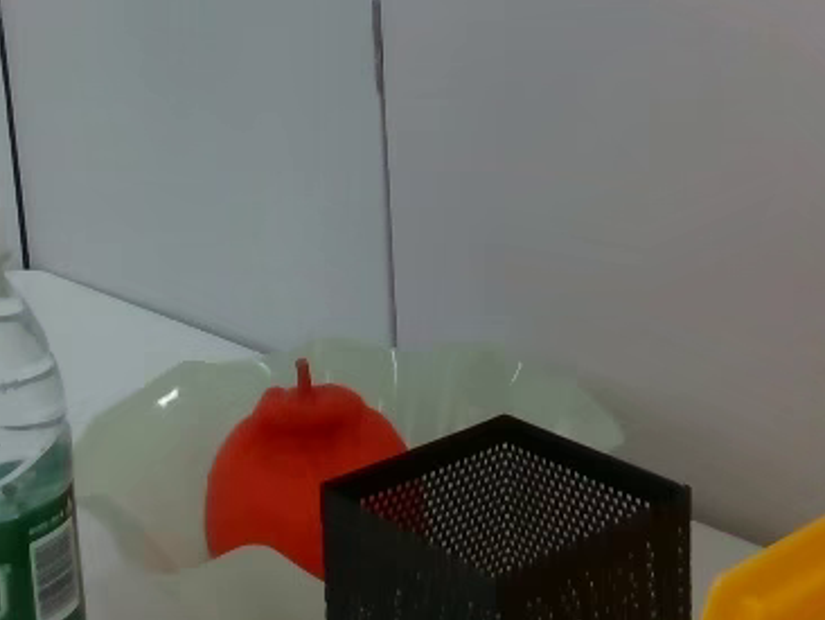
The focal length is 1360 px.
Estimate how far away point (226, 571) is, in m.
0.445
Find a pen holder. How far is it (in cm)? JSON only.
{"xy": [463, 587], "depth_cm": 32.3}
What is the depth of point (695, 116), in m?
0.549
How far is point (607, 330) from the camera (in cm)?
60.5
